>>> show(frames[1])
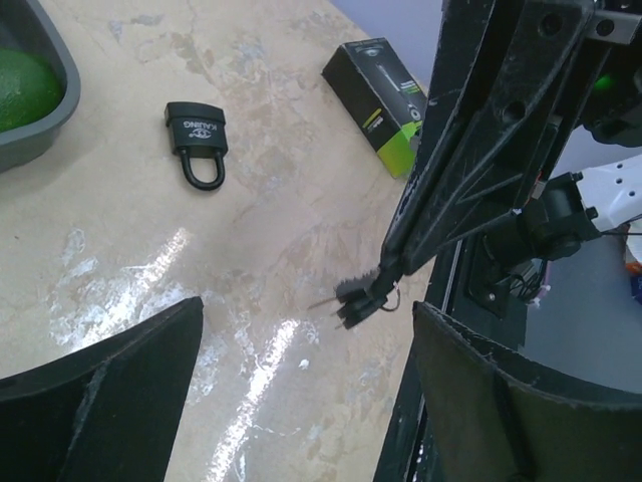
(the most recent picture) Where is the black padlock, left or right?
Left

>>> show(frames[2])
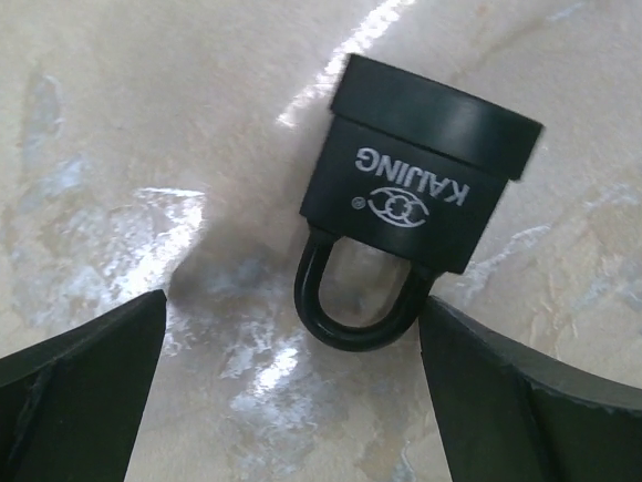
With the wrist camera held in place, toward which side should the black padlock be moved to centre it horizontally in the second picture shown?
Left

